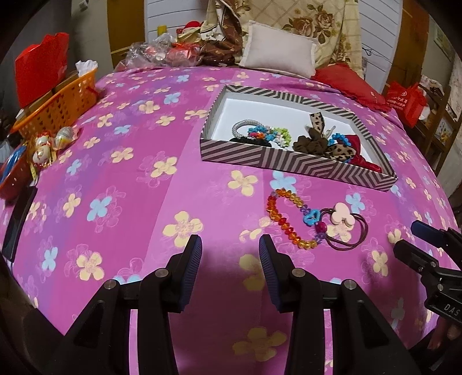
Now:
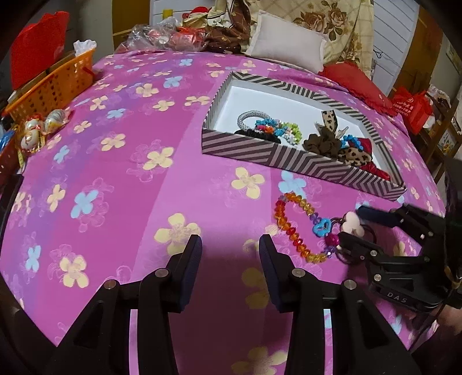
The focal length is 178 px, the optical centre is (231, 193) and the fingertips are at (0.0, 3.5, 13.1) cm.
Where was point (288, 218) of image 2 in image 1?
[278, 210]
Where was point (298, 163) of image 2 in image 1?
[287, 162]
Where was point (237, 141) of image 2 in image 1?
[231, 147]
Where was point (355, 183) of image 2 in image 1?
[344, 177]
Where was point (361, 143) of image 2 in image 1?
[348, 139]
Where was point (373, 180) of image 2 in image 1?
[361, 172]
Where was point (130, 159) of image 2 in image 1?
[138, 169]
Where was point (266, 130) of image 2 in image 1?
[258, 136]
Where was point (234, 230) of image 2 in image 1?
[231, 223]
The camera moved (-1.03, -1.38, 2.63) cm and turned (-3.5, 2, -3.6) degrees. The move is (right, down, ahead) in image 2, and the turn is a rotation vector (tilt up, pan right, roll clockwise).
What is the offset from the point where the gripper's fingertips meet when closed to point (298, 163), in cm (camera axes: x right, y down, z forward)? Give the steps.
In image 1: (287, 162)
Lens distortion: too large to triangulate
Depth by eye ≈ 19.1 cm
Right of the camera ≈ 7.7 cm
Down from the camera ≈ -3.5 cm
Offset = (right, down, depth) − fingertips = (7.7, -3.5, 19.1) − (0.0, 3.5, 13.1) = (7.7, -7.0, 6.0) cm
Between the fingers? no
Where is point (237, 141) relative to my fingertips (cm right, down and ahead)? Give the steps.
In image 1: (231, 147)
Lens distortion: small
Without the rotation = (231, 147) rotated by (3.5, -2, 3.6) degrees = (228, 135)
Disparity in x = 228 − 237 = -9 px, too small to triangulate
Depth by eye ≈ 18.1 cm
Right of the camera ≈ 0.6 cm
Down from the camera ≈ -5.5 cm
Offset = (right, down, depth) − fingertips = (0.6, -5.5, 18.1) − (0.0, 3.5, 13.1) = (0.6, -9.0, 5.0) cm
Between the fingers? no
